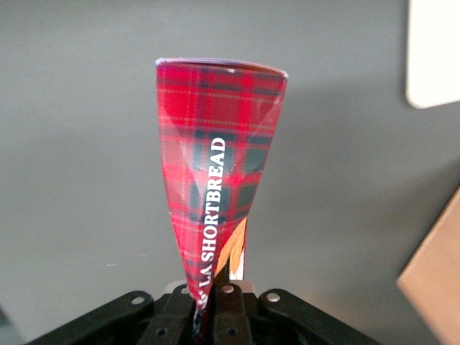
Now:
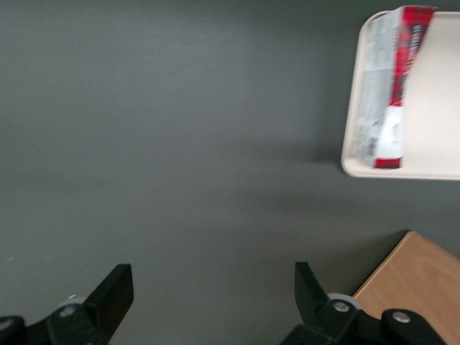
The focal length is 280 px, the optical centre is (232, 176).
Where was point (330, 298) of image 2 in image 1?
on the gripper
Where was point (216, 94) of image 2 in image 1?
[271, 60]
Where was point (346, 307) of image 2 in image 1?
on the gripper
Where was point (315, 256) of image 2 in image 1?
[392, 195]
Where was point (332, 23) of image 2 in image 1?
out of view
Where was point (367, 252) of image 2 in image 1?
[443, 179]
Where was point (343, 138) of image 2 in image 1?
[405, 71]
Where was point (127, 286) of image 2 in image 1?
on the gripper
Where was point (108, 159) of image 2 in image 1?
hidden
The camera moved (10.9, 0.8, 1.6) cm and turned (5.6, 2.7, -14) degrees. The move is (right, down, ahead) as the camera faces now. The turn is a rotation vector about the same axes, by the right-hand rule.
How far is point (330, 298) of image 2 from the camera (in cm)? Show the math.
In image 1: it moves with the camera, so can't triangulate
Depth by eye ≈ 11.3 cm
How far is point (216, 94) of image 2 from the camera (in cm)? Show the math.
In image 1: (271, 60)
Lens distortion: small
With the camera's turn undone = (271, 60) rotated by (-5.6, -2.7, 14) degrees = (279, 102)
Disparity in x = 279 − 216 = 63 px
Pixels from centre = 279 − 232 = 47 px
Depth = (focal length × move right − pixels from centre × move ahead) / disparity = (280 × 10.9 − 47 × 1.6) / 63 = (3052 − 75.2) / 63 = 2976.8 / 63 = 47.3 cm
